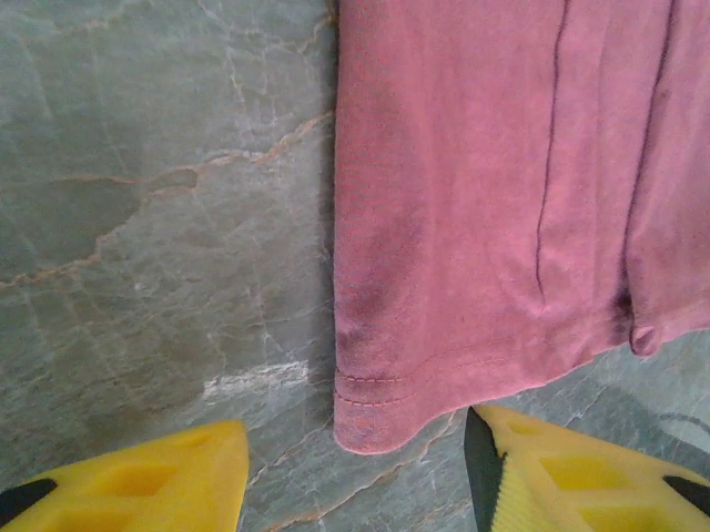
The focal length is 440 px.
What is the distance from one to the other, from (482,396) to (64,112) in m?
0.14

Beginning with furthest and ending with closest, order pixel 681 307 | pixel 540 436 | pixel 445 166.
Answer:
pixel 681 307, pixel 445 166, pixel 540 436

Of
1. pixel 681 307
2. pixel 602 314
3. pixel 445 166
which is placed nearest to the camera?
pixel 445 166

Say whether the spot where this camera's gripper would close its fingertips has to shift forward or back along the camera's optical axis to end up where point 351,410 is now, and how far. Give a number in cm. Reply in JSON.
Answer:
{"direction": "forward", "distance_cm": 2.6}

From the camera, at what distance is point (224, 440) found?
8.0 cm

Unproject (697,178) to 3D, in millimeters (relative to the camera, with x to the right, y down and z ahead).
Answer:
(185, -47, 230)

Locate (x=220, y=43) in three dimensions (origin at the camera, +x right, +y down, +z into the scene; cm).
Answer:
(-2.8, -4.9, 9.4)

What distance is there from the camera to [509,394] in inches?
6.27

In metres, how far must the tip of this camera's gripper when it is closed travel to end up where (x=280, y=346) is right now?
0.03

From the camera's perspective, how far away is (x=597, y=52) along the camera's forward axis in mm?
155

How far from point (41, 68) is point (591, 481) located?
0.392 feet

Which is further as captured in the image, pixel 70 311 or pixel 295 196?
pixel 295 196

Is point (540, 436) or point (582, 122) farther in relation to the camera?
point (582, 122)

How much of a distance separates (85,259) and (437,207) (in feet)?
0.29

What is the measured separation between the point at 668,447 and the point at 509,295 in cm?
22.5

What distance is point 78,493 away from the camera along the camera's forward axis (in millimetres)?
63

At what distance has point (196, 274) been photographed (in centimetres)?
10.1

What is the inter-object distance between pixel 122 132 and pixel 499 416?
0.09 metres

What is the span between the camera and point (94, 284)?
9.0cm

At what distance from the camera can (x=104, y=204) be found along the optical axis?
0.290ft

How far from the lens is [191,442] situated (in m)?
0.08

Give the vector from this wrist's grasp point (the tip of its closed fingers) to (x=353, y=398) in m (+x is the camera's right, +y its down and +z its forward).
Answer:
(0.000, 0.001, 0.026)

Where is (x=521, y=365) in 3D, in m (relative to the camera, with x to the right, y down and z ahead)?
(0.064, 0.036, 0.161)

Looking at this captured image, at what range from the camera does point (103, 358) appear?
9.4cm

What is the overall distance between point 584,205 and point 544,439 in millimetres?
121

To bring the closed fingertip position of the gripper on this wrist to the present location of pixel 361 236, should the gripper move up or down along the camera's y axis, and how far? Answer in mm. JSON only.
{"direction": "up", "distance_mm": 43}

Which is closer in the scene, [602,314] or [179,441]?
[179,441]
